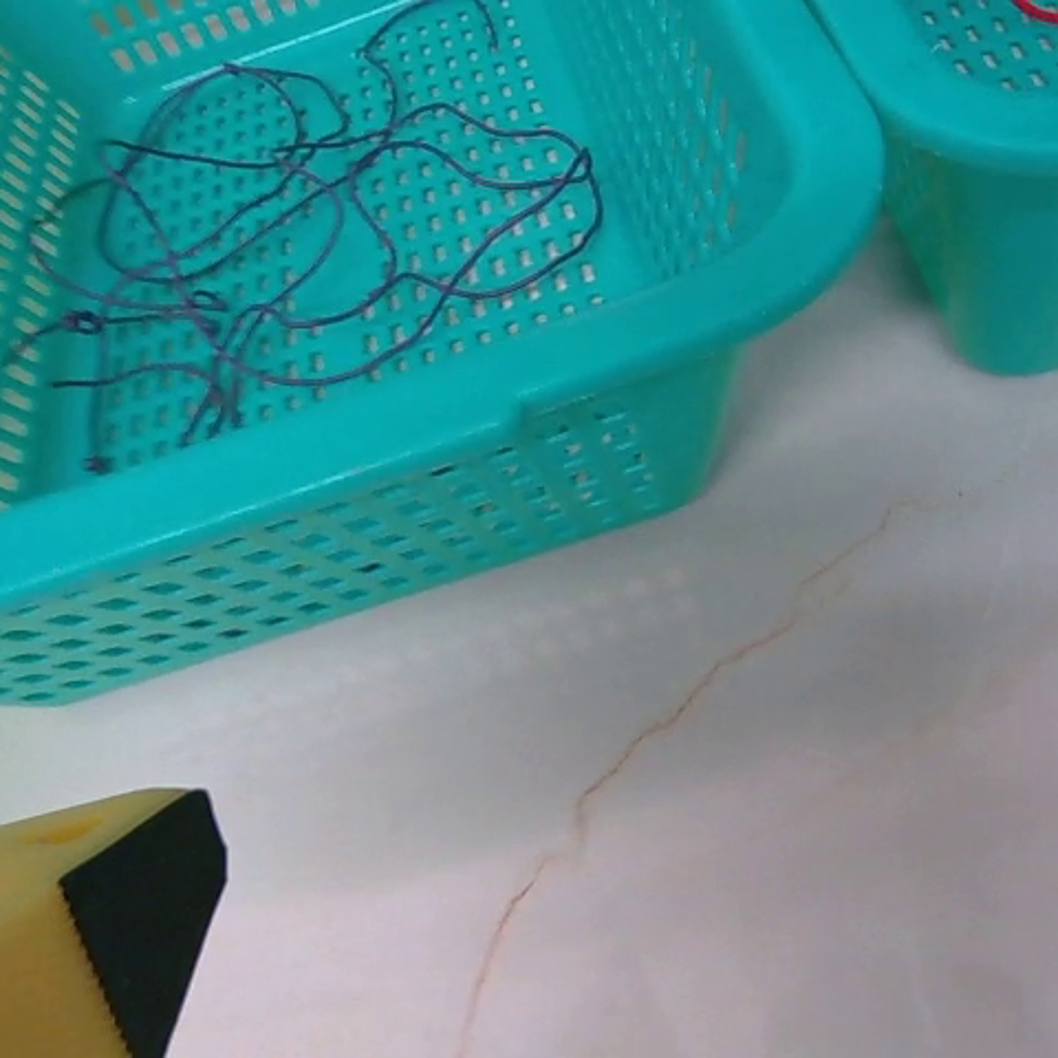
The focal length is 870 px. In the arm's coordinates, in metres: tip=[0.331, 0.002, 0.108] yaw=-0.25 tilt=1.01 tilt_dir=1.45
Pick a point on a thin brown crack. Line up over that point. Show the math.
Thin brown crack: pixel (679, 706)
Spot straight below the gripper: (730, 927)
Error right in the image ~ -0.009 m
Error up in the image ~ 0.047 m
Image right, in the arm's axes = (cos(yaw), sin(yaw)) = (cos(-0.25), sin(-0.25)) = (0.969, -0.247)
Image up, in the arm's axes = (-sin(yaw), cos(yaw)) = (0.247, 0.969)
Move = error right * image right + error up * image up = -0.009 * (0.969, -0.247) + 0.047 * (0.247, 0.969) = (0.003, 0.048) m
Target = tip + move = (0.331, 0.002) + (0.003, 0.048) = (0.334, 0.050) m
Distance to move = sqrt(0.003**2 + 0.048**2) = 0.048 m
Lined up already (within 0.02 m)? 0.048 >= 0.02, so no
